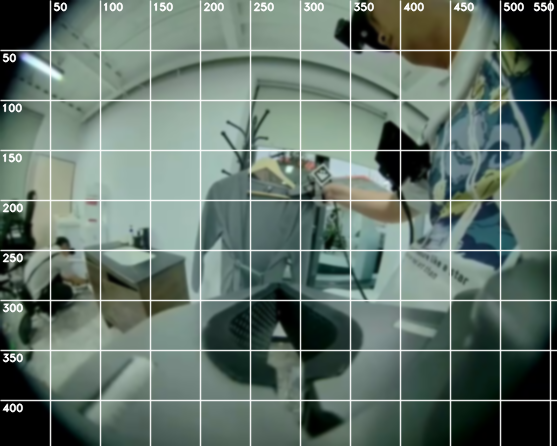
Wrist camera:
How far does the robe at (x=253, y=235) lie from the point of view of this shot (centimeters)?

The distance between the lens and the robe at (x=253, y=235) is 56.0 centimetres.

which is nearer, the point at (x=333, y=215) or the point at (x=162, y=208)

Comparing how far the point at (x=333, y=215) and the point at (x=162, y=208) are from the camera, the nearer is the point at (x=162, y=208).

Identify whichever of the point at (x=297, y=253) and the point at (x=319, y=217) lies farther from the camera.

Seen from the camera, of the point at (x=297, y=253) and the point at (x=319, y=217) the further one is the point at (x=319, y=217).

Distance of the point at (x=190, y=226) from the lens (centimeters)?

The depth at the point at (x=190, y=226) is 91.3 centimetres.

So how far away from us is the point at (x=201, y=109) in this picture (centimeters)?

The z-distance from the camera to the point at (x=201, y=109) is 87.3 centimetres.

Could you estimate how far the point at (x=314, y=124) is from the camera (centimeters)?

From the lens, the point at (x=314, y=124) is about 107.7 centimetres away.

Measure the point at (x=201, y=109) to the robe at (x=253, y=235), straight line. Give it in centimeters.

The robe at (x=253, y=235) lies at a distance from the point at (x=201, y=109) of about 125.8 centimetres.

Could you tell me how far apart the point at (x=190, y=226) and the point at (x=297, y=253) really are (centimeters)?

The point at (x=190, y=226) and the point at (x=297, y=253) sit about 84.7 centimetres from each other.

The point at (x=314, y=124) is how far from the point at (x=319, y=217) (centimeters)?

The segment joining the point at (x=319, y=217) and the point at (x=314, y=124) has a length of 90.5 centimetres.

